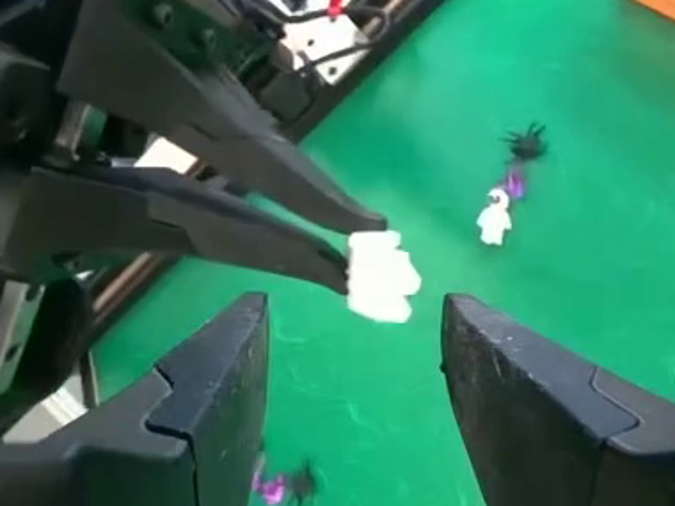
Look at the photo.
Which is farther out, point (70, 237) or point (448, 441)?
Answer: Point (448, 441)
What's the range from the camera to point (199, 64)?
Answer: 14.3 centimeters
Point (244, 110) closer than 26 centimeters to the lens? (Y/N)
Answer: Y
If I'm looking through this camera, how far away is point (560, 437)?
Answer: 6.8 centimeters
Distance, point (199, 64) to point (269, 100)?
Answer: 35.8 centimeters
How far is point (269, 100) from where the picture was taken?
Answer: 49.0 centimeters
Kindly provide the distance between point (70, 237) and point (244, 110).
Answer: 5.0 centimeters
